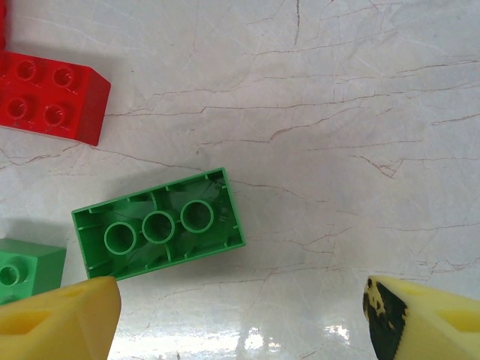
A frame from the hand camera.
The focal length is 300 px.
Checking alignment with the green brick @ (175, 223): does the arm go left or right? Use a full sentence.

Relative to the end effector, the green brick @ (175, 223) falls on the left.

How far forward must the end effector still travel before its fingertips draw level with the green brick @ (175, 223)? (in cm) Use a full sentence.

The forward offset of the green brick @ (175, 223) from the gripper's fingertips along the tool axis is 3.0 centimeters.

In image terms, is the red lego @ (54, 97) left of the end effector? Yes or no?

yes

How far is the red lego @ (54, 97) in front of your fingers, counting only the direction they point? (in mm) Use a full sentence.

Measured along the approach axis, the fingertips are short of the red lego @ (54, 97) by 57 millimeters.

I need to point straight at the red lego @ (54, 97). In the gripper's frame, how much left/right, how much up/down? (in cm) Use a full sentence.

It's 7.8 centimeters left and 5.0 centimeters up in the gripper's frame.

